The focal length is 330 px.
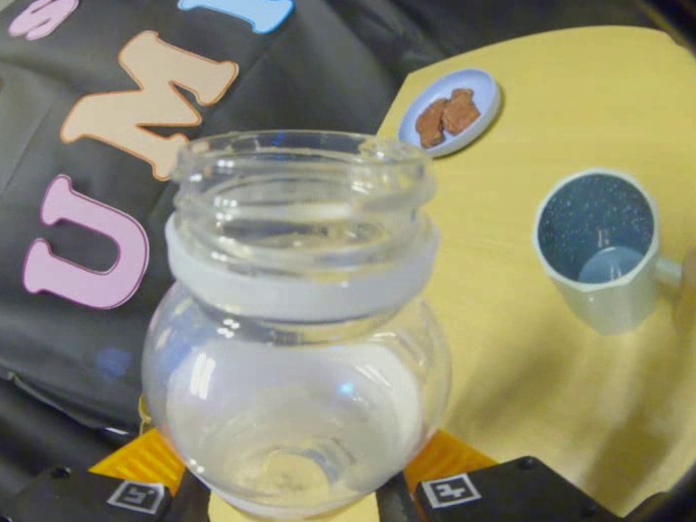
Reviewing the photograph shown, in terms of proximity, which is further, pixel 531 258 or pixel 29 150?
pixel 29 150

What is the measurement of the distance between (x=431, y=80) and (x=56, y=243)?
89.0 cm

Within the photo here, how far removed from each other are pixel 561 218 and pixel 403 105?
0.606 meters

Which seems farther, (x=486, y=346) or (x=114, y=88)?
(x=114, y=88)

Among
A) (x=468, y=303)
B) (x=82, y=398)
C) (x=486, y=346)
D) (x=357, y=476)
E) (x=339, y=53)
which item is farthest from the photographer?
(x=339, y=53)

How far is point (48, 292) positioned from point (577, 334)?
0.879 metres

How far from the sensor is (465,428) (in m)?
0.235

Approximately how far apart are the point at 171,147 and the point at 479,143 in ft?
1.884

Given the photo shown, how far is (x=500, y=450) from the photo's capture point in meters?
0.195

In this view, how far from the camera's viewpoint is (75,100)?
447 mm

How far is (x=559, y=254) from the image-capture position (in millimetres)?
185

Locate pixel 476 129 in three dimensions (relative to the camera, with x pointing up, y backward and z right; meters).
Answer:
(0.198, -0.386, 0.176)

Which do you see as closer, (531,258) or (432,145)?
(531,258)

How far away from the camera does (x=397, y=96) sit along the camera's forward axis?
0.745 meters

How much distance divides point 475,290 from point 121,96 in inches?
30.06

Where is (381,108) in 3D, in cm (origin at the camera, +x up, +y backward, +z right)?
(43.9, -75.2, 9.8)

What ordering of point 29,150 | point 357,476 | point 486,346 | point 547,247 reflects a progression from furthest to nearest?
point 29,150 > point 486,346 > point 547,247 > point 357,476

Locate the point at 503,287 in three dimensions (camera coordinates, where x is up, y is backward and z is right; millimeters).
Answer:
(-26, -285, 146)

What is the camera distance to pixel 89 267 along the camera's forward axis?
544mm

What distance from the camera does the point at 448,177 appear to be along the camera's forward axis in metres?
0.426

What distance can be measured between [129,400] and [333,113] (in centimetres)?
94.0

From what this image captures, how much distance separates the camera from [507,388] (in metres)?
0.229

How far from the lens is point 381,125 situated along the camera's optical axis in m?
0.700
